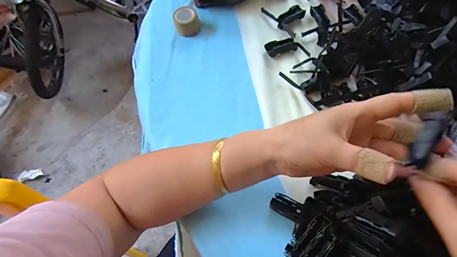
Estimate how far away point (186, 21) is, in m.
0.458
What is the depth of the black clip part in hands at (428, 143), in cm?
23.7
